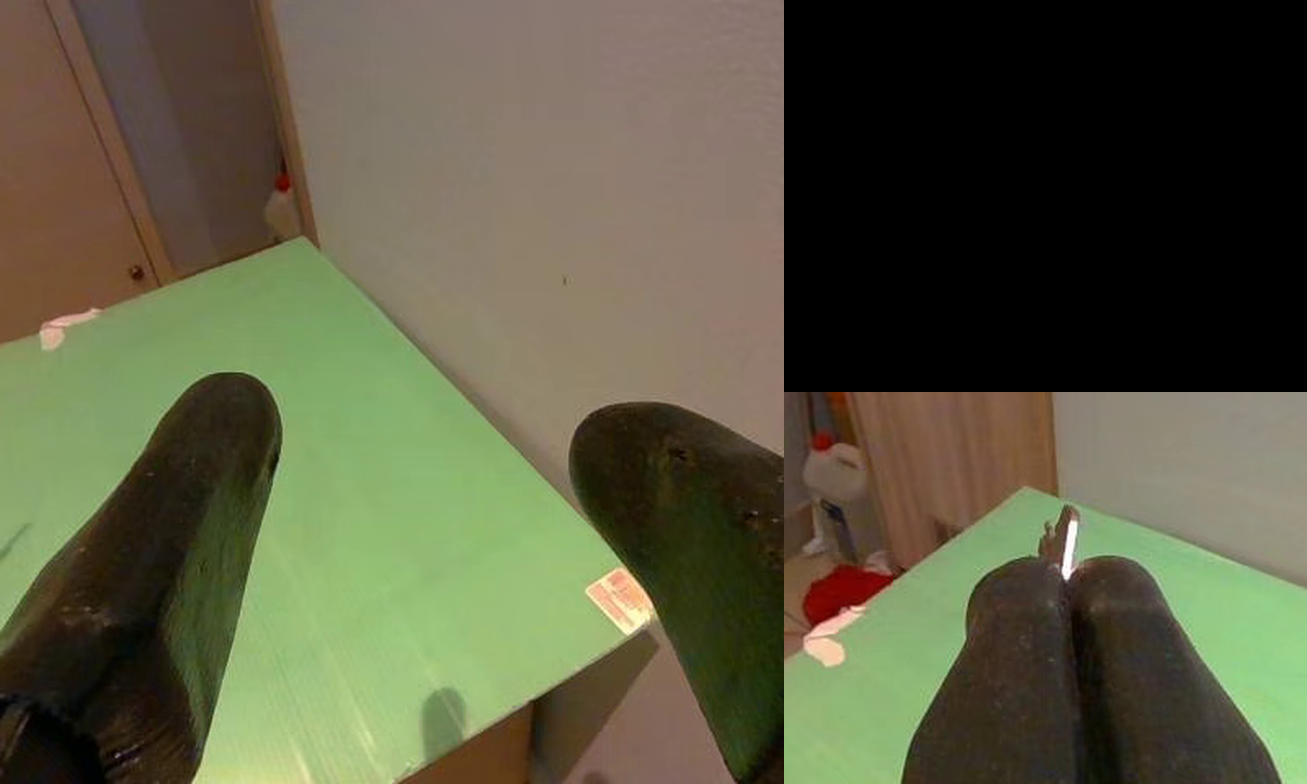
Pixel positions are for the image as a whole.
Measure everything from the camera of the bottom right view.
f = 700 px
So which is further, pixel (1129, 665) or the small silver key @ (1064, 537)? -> small silver key @ (1064, 537)
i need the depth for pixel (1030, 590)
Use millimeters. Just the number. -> 82
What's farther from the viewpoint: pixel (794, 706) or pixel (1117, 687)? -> pixel (794, 706)
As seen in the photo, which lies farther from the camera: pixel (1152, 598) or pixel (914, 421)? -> pixel (914, 421)
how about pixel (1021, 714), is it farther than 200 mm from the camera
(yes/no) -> No
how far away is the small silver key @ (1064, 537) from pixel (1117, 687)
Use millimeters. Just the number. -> 46
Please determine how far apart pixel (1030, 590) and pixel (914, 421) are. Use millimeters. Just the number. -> 904
